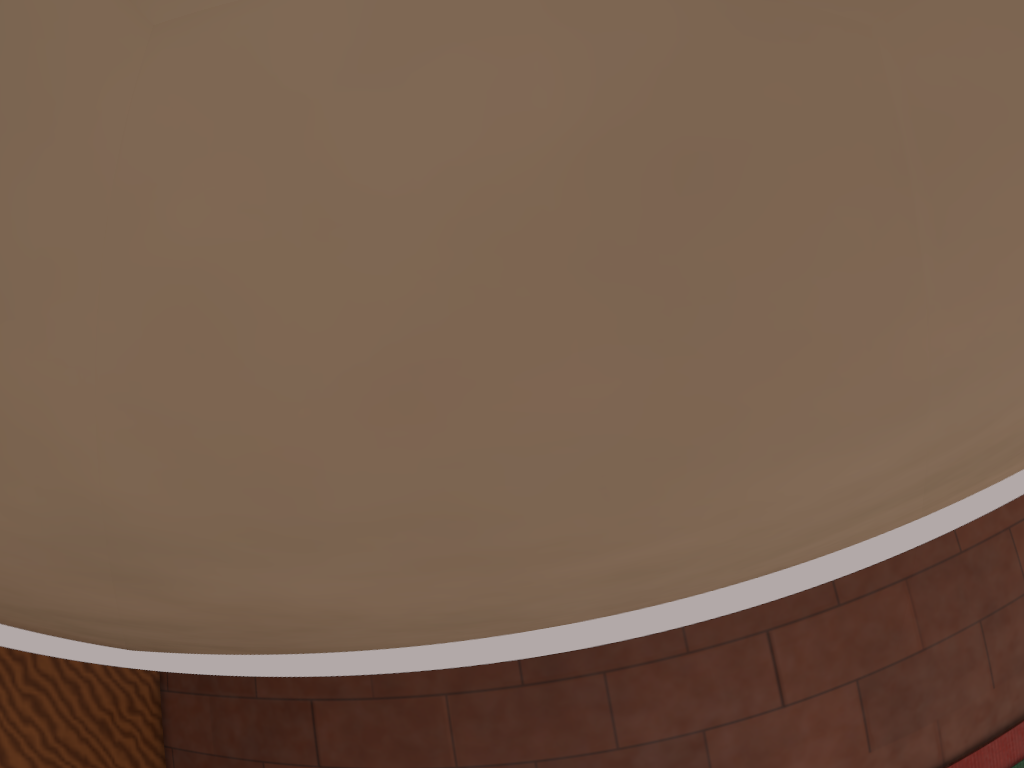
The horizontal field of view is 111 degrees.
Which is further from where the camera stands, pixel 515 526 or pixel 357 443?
pixel 515 526

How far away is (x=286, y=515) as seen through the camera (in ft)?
0.551

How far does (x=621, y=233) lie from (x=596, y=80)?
27 mm

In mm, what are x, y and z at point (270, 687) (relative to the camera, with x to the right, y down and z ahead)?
(-521, 655, 934)

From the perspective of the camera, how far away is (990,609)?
0.673m

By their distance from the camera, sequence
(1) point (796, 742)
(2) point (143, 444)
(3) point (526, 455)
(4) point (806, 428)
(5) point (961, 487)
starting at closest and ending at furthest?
(2) point (143, 444) → (3) point (526, 455) → (4) point (806, 428) → (5) point (961, 487) → (1) point (796, 742)

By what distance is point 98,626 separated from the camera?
50.9cm

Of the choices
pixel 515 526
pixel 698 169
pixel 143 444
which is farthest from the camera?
pixel 515 526

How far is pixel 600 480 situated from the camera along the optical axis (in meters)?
0.179

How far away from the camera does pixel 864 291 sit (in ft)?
0.330

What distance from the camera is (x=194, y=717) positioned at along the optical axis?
92.1 cm

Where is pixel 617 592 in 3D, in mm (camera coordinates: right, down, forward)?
(112, 221, 526)

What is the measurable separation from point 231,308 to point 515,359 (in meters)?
0.054

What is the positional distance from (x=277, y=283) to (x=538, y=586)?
356mm

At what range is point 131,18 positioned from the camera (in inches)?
1.41

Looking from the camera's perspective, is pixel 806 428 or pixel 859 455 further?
pixel 859 455

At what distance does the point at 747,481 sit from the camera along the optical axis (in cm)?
21.9

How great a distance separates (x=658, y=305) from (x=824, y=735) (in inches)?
39.70

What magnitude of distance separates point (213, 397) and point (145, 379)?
0.051 ft

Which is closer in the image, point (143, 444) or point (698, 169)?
point (698, 169)

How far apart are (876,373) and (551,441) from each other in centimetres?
10.7

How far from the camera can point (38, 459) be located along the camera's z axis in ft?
0.361

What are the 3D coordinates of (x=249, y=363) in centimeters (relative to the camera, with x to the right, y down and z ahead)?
(-4.9, -0.4, 9.2)
